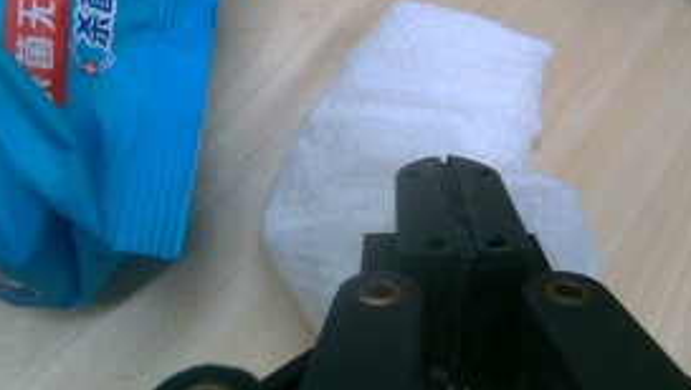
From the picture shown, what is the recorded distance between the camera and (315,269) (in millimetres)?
125

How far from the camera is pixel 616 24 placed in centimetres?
20.5

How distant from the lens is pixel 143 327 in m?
0.136

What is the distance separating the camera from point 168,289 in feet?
0.460

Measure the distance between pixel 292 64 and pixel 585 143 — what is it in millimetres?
103

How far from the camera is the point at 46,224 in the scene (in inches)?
4.03

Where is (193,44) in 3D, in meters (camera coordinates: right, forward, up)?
(-0.033, 0.122, 0.033)

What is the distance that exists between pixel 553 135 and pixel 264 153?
96 mm

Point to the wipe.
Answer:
(423, 132)

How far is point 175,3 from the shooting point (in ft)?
0.415

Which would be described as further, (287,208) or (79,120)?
(287,208)

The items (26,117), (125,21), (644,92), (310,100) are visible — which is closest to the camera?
(26,117)

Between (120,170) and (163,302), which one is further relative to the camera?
(163,302)

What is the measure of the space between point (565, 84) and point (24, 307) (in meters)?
0.175

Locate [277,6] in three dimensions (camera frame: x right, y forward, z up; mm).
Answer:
(-21, 174, 60)

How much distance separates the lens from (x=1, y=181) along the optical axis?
0.099m

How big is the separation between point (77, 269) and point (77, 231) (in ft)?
0.041

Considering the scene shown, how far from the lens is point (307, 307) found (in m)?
0.130
